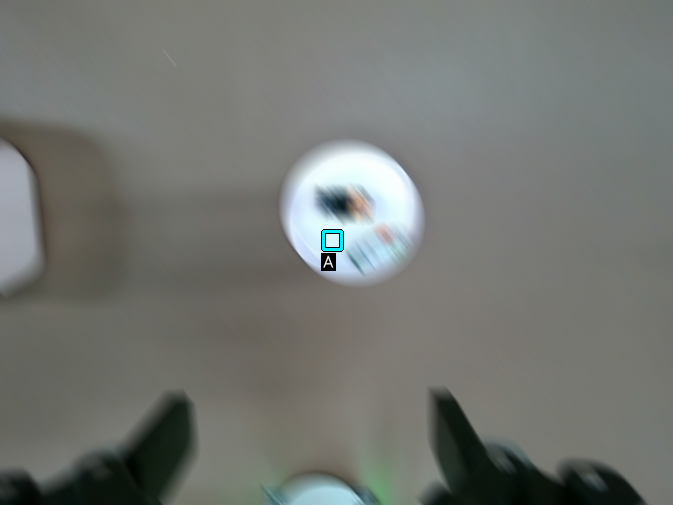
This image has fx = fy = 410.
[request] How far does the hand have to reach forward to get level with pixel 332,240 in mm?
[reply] 424 mm
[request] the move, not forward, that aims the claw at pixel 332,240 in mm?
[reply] Right: 4 mm, up: 31 mm
